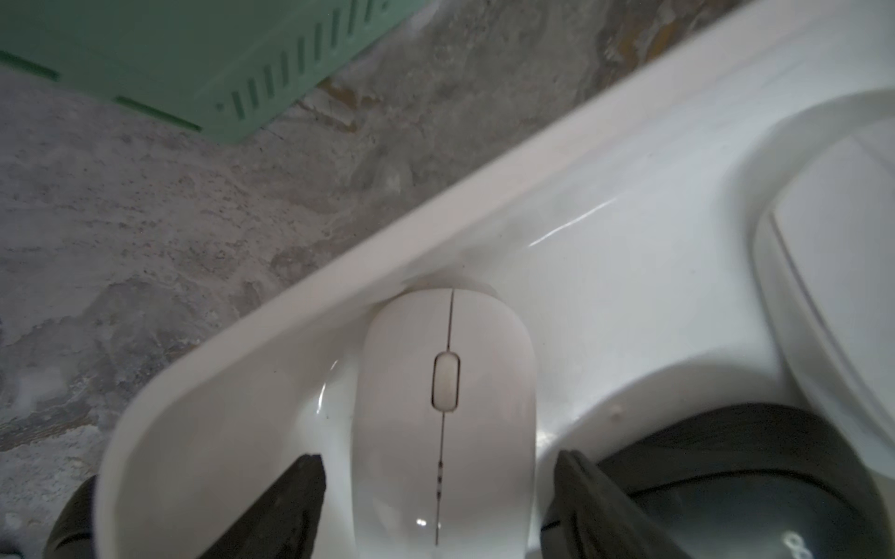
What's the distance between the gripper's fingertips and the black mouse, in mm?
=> 85 mm
